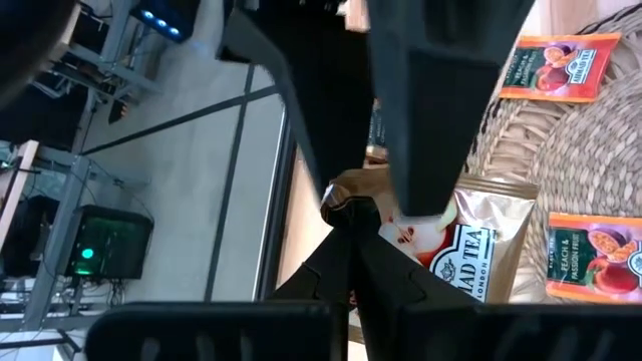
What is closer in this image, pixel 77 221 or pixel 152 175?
pixel 77 221

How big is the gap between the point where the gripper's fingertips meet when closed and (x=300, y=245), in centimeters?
33.4

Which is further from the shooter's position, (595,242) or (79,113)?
(79,113)

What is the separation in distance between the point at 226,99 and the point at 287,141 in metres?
2.04

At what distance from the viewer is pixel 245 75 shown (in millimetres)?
2265

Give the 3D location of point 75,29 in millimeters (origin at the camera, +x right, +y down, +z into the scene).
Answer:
(-1950, -1211, 2536)

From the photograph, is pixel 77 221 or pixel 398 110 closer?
pixel 398 110

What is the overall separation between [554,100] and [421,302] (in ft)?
1.01

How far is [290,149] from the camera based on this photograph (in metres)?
0.48

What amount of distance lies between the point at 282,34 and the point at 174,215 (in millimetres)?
2528

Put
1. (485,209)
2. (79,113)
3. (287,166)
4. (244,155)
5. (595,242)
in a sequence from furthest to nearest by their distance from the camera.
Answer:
(79,113) → (244,155) → (287,166) → (595,242) → (485,209)

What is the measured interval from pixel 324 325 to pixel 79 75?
386.9cm

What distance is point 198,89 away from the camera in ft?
8.72

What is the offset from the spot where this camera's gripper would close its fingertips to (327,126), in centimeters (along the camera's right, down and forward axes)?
(-0.9, -4.0, 0.9)

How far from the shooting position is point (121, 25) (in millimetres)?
2794

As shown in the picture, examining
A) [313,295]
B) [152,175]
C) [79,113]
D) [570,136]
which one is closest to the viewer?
[313,295]

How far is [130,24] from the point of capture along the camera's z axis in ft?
10.18

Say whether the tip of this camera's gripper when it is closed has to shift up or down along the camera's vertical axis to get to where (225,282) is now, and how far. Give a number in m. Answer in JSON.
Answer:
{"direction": "down", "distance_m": 0.546}

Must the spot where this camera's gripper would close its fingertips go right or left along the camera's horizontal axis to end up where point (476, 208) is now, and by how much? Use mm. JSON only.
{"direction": "right", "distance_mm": 43}

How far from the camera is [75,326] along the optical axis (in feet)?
7.29

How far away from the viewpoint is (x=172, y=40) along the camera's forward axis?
311.8 centimetres

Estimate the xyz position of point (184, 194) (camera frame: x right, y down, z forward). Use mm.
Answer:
(-1016, 80, 2370)

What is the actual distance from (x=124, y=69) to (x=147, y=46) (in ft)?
2.09

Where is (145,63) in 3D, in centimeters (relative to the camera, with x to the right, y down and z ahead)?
(-184.4, -124.3, 335.6)

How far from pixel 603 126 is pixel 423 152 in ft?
0.91

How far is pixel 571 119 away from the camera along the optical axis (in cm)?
27.5

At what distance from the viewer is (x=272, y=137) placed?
1912 millimetres
